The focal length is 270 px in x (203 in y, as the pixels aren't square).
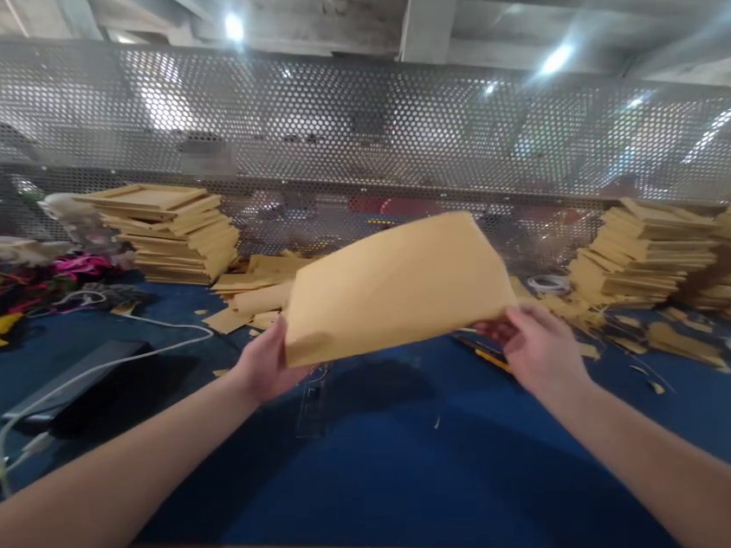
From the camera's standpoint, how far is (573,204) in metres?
0.551

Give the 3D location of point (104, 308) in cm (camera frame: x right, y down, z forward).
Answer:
(-46.2, 8.1, 49.2)

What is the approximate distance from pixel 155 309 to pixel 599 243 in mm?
944

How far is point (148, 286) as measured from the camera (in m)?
0.566

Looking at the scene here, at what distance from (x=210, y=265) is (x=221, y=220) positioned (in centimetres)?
12.3

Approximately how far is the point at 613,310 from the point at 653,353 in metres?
0.142

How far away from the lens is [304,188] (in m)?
0.569

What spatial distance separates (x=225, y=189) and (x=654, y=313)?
99.0 centimetres

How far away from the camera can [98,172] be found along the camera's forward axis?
1.856 ft

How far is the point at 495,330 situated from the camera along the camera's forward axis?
0.312 m

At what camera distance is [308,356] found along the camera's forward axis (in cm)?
28.6

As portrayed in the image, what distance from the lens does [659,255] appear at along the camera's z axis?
48.4 centimetres

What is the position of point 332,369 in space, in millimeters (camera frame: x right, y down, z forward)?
(-47, 182, 387)

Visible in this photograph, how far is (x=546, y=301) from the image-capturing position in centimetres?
59.7

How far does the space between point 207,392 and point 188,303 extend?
33.8 cm

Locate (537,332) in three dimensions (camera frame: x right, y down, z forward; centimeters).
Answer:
(18.2, 8.2, 27.7)

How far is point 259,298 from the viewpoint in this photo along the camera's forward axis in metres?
0.502
